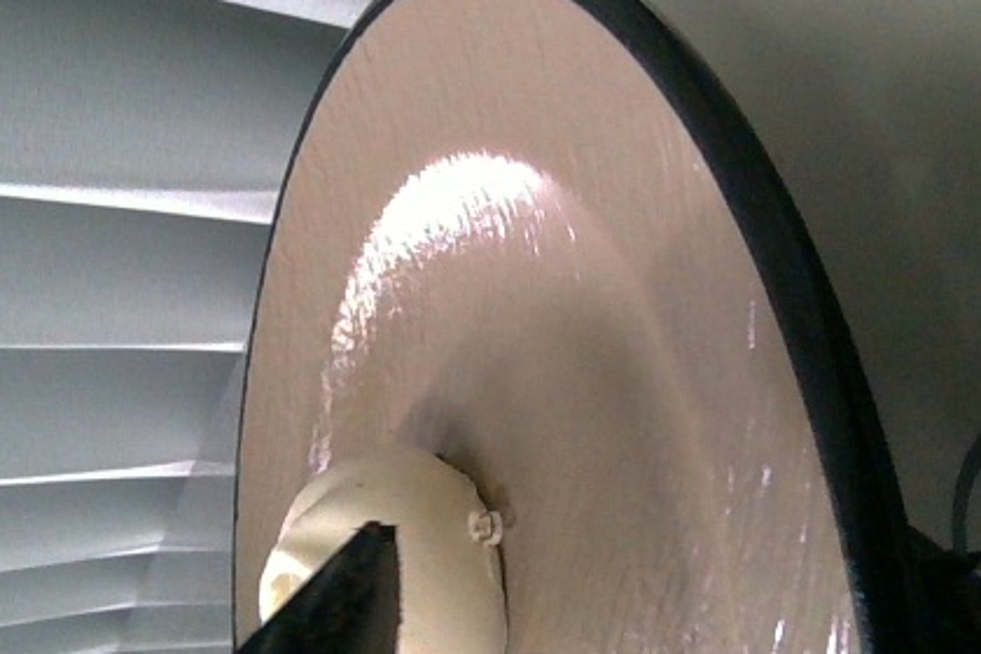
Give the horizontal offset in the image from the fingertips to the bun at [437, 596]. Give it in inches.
1.0 inches to the left, roughly.
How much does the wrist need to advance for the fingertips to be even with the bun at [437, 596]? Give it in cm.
3.6 centimeters in the pointing direction.
